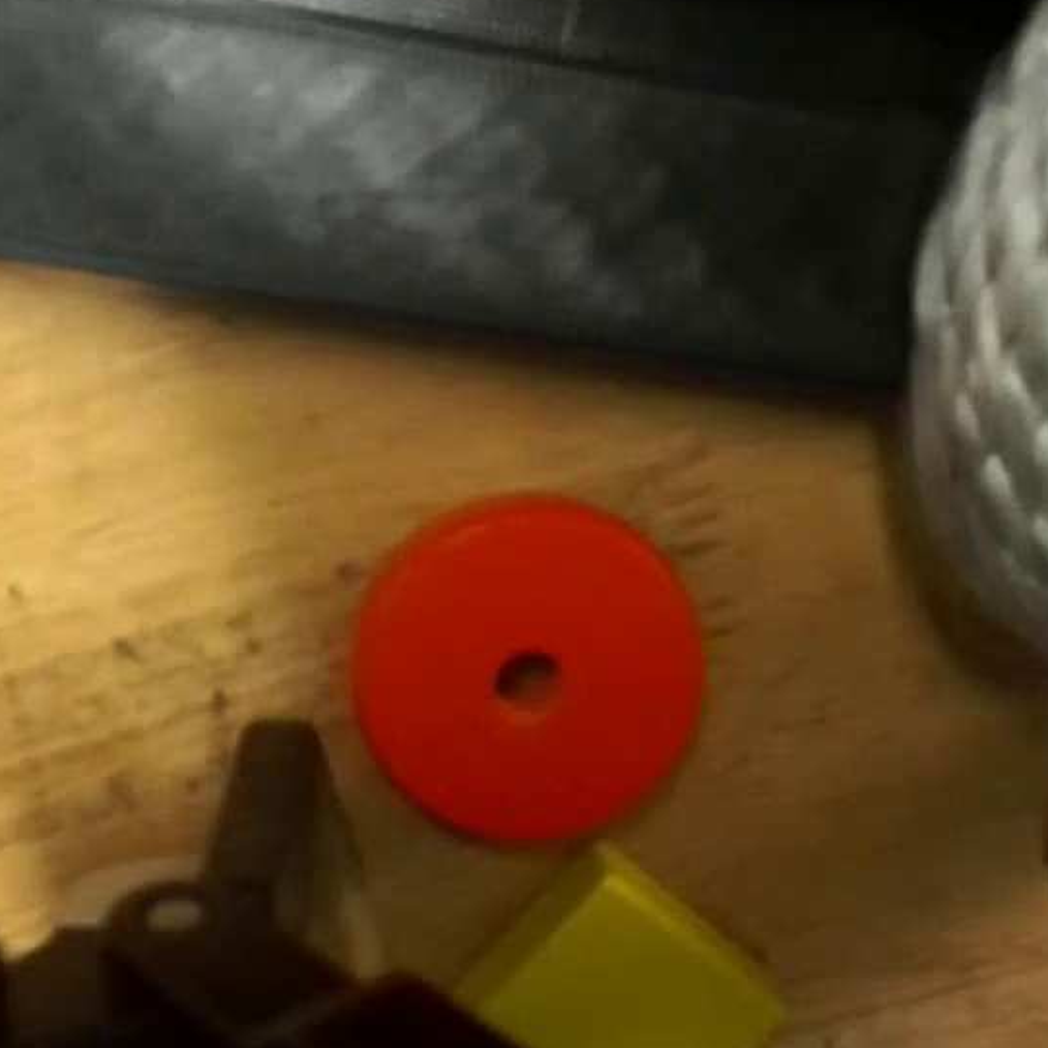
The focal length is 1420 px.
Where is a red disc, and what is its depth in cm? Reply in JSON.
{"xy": [529, 649], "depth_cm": 14.4}
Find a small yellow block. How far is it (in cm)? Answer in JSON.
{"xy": [616, 988], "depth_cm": 15.4}
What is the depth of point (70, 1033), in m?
0.110
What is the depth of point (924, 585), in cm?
15.5
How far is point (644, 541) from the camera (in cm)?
14.4
